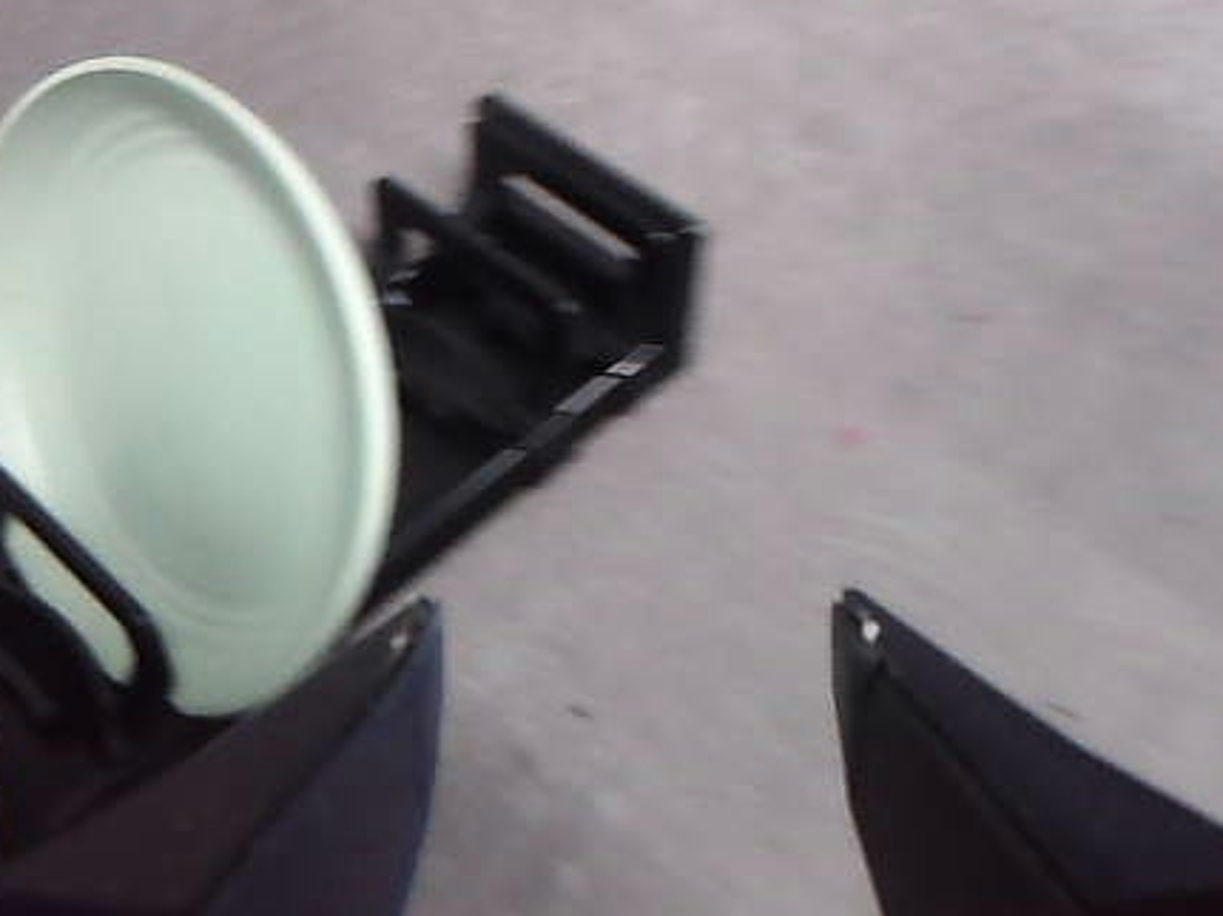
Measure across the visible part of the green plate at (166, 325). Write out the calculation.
True span: about 18.8 cm
Edge pixels: (1, 124), (360, 594)
Span in pixels = sqrt((360 - 1)^2 + (594 - 124)^2) = 591 px
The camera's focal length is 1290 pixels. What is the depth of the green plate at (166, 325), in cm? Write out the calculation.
Distance from the camera = focal length * true span / span in pixels = 1290 * 18.8 / 591 = 41.0 cm
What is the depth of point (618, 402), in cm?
51.7
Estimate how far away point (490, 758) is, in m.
0.426
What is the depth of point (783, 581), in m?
0.474
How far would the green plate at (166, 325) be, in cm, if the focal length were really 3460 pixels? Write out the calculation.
Distance from the camera = focal length * true span / span in pixels = 3460 * 18.8 / 591 = 110.1 cm
